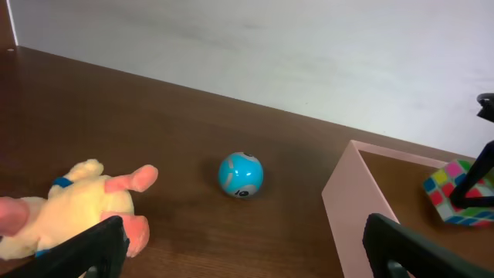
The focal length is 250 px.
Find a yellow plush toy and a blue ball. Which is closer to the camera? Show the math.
Yellow plush toy: pixel (42, 221), depth ≈ 21.7 cm
Blue ball: pixel (241, 174), depth ≈ 31.0 cm
Comparison: 21.7 < 31.0
Closer to the camera: yellow plush toy
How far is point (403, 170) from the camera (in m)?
0.34
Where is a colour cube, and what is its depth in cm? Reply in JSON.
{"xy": [440, 184], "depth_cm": 31.2}
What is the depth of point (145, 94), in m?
0.53
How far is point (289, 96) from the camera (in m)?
0.61
